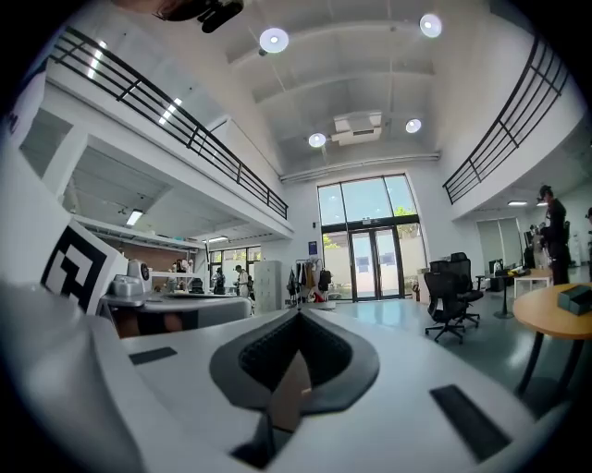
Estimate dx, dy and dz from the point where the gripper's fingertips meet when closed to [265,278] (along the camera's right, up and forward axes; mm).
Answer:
(-1146, -1319, 4625)

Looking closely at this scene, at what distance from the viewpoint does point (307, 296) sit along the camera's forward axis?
4.262 m

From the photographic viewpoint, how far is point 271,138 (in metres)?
4.502

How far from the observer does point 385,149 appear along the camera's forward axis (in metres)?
4.431

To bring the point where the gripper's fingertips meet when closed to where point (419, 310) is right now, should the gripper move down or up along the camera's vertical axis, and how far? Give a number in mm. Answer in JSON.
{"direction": "down", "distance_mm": 1678}

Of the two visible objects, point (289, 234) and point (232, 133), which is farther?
point (289, 234)

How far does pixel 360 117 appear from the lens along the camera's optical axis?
322.6 cm

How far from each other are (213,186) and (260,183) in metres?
1.914

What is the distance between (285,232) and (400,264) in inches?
160.32

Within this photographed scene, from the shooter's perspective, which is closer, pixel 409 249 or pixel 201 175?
pixel 201 175

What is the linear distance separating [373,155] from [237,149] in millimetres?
4786

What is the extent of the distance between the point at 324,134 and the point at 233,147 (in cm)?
341.9

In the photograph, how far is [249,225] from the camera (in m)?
4.380

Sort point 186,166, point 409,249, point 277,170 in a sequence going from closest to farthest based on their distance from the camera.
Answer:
1. point 186,166
2. point 409,249
3. point 277,170

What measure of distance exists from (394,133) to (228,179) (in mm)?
6155

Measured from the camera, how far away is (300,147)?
16.639 ft

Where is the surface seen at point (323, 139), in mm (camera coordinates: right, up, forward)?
(768, 3141, 3832)

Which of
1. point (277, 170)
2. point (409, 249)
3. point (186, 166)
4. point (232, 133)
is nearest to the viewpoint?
point (186, 166)

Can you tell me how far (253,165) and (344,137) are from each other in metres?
3.110

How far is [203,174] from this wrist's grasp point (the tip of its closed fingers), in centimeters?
264.0

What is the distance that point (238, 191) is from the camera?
8.542 ft

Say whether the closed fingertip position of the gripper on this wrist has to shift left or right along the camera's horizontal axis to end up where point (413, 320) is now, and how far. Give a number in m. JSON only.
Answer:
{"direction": "right", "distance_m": 2.378}

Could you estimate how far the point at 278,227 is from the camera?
4.276 meters

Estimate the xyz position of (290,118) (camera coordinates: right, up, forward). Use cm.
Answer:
(-27.1, 411.9, 388.8)

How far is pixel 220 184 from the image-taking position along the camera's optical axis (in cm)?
223.9

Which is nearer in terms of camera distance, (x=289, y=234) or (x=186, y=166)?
(x=186, y=166)

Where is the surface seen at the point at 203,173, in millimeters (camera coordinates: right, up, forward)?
(-1544, 1081, 1898)
